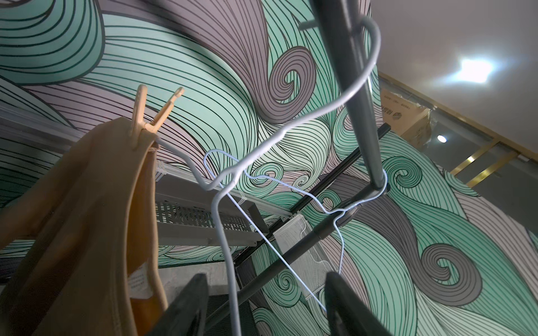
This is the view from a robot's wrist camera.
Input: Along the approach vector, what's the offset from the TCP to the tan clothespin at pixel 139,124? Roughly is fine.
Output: 10 cm
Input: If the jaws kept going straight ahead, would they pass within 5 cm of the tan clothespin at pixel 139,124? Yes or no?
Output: No
